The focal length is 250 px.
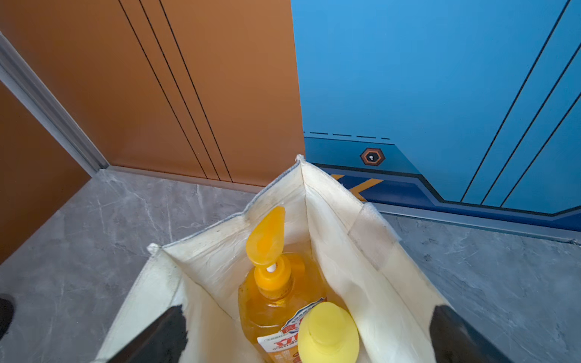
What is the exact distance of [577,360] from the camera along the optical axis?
1.071 feet

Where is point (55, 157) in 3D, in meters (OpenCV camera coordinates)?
(-0.588, -0.058, 0.678)

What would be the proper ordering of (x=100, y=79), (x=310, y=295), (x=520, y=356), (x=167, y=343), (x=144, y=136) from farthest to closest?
(x=144, y=136)
(x=100, y=79)
(x=520, y=356)
(x=310, y=295)
(x=167, y=343)

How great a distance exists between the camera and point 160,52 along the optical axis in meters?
0.459

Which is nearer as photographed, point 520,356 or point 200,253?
point 200,253

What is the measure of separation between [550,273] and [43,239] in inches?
39.71

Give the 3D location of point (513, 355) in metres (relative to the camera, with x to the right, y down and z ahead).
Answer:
(0.319, 0.231, 0.341)

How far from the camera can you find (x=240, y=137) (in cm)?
55.3

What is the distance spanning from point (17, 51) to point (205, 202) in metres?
0.475

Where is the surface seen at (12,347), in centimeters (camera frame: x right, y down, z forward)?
(-45.7, 25.7, 45.6)

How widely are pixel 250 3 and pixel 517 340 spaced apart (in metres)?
0.599

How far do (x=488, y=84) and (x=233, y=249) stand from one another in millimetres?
398

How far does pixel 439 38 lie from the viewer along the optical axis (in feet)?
1.059

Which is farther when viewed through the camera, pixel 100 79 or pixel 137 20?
pixel 100 79

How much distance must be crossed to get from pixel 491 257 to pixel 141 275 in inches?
20.95

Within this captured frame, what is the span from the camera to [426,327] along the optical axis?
152mm

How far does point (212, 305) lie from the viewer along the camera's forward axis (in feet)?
0.919

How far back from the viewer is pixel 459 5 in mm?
294

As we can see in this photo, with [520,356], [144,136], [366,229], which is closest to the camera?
[366,229]

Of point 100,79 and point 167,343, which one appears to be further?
point 100,79

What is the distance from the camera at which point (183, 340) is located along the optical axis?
0.329 feet

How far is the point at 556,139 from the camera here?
35.8 centimetres

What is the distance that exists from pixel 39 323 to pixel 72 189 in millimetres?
352
